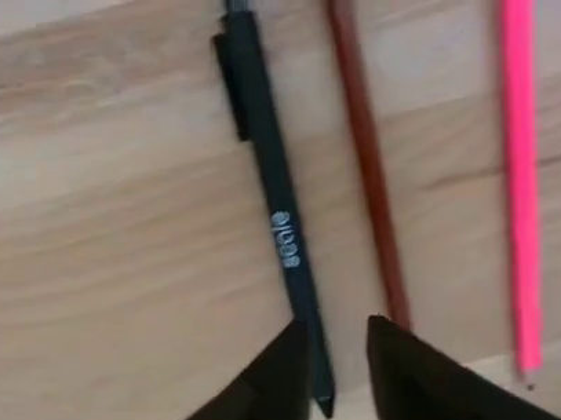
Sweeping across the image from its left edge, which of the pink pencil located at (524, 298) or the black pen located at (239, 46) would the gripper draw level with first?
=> The black pen
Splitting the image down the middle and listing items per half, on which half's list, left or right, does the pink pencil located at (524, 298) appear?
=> Right
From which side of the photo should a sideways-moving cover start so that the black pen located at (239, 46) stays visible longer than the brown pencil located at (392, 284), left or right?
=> Right
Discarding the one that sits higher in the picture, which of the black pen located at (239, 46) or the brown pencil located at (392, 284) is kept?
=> The brown pencil
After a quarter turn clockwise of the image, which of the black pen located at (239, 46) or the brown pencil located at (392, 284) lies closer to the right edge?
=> The black pen
